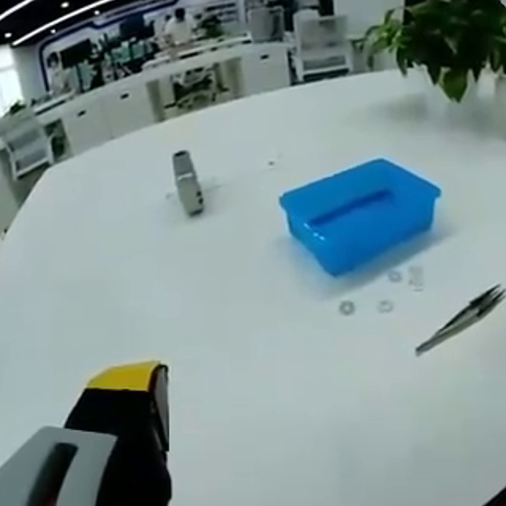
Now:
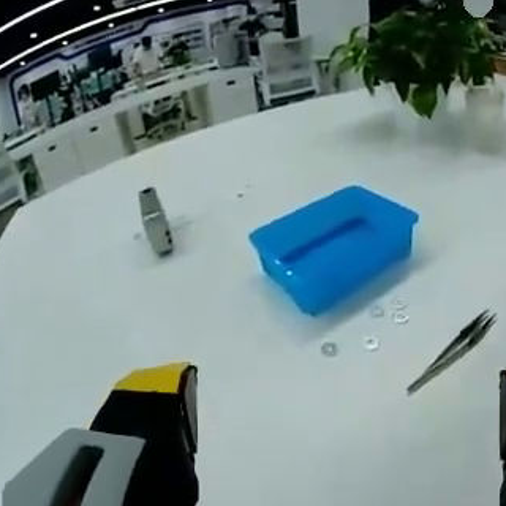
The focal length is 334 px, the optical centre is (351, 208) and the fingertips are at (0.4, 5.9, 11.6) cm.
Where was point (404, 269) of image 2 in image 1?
[423, 240]
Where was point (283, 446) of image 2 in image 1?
[295, 397]
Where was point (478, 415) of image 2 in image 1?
[482, 382]
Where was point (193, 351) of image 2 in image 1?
[217, 306]
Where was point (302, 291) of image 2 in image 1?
[326, 253]
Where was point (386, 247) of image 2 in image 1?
[408, 218]
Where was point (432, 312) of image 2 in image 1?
[447, 281]
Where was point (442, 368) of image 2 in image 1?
[450, 333]
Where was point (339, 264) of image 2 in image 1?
[362, 229]
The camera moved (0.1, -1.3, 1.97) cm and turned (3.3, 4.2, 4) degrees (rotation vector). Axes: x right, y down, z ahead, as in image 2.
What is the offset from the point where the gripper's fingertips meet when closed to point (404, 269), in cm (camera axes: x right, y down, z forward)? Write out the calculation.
In image 1: (423, 240)
Lens distortion: small
Corrected for the turn = (423, 240) rotated by (-3.3, -4.2, -4) degrees = (401, 255)
Disparity in y = 255 - 269 = -14 px
Pixels from centre = 255 - 208 = 47 px
Depth = (focal length * move down - pixels from centre * move ahead) / disparity = (334 * (-1.3) - 47 * 1.97) / (-14) = (-434.2 - 92.59) / (-14) = -526.79 / (-14) = 37.6 cm
Right of the camera ~ 6.0 cm
Down from the camera ~ 7.1 cm
From the fingertips = (right, down, depth) - fingertips = (6.0, 7.1, 37.6) - (0.4, 5.9, 11.6) = (5.6, 1.2, 26.0) cm
Would the fingertips close on that exact spot? no
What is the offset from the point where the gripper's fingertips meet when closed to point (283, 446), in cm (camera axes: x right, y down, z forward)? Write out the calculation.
In image 1: (295, 397)
Lens distortion: too large to triangulate
Depth ~ 20.7 cm
Right of the camera ~ -5.3 cm
Down from the camera ~ 18.5 cm
From the fingertips = (right, down, depth) - fingertips = (-5.3, 18.5, 20.7) - (0.4, 5.9, 11.6) = (-5.7, 12.6, 9.1) cm
Would the fingertips close on that exact spot? no
